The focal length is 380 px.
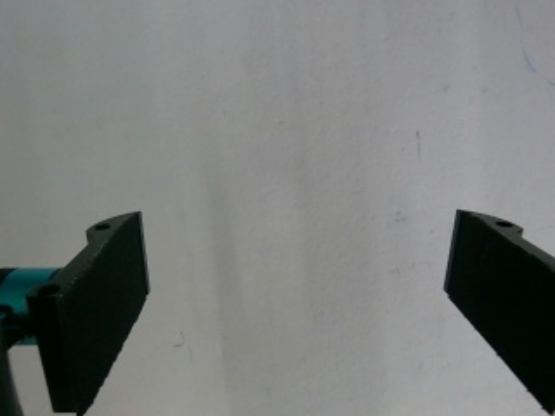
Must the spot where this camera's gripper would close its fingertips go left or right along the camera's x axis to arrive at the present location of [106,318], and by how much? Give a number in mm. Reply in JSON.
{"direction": "left", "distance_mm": 37}

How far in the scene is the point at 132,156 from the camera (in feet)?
0.564

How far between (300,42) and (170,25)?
61 mm

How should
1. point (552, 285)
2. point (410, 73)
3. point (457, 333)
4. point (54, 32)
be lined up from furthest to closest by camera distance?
point (457, 333) → point (410, 73) → point (54, 32) → point (552, 285)

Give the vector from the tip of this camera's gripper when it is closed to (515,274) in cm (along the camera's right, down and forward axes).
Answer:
(4.7, 0.7, -3.3)

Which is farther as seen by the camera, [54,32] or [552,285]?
[54,32]

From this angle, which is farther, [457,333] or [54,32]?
[457,333]

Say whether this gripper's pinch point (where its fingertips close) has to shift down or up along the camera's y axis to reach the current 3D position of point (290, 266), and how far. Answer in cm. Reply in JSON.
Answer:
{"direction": "down", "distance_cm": 2.3}

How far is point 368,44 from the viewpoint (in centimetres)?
18.7

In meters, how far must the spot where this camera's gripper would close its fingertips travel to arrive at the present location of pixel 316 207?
0.081

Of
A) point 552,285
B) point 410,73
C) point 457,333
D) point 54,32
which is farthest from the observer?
point 457,333

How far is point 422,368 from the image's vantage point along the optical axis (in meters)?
0.215

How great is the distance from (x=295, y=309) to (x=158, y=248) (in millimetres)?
76

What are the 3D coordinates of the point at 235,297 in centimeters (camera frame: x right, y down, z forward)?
(-2.2, 4.5, 18.9)

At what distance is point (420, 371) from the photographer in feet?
0.705

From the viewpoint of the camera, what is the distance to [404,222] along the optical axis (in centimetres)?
20.2

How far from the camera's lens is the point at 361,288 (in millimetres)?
202

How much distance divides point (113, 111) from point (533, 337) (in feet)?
0.557

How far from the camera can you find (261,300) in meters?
0.192

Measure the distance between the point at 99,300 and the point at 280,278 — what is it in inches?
4.99

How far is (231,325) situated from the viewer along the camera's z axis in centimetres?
19.1

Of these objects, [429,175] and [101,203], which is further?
[429,175]

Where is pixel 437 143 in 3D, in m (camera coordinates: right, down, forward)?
(0.083, -0.034, 0.201)

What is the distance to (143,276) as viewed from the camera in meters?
0.101

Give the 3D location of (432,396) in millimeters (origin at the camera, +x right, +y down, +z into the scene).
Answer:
(88, 107, 218)

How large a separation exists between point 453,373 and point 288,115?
0.172m

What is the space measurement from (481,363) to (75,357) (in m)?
0.229
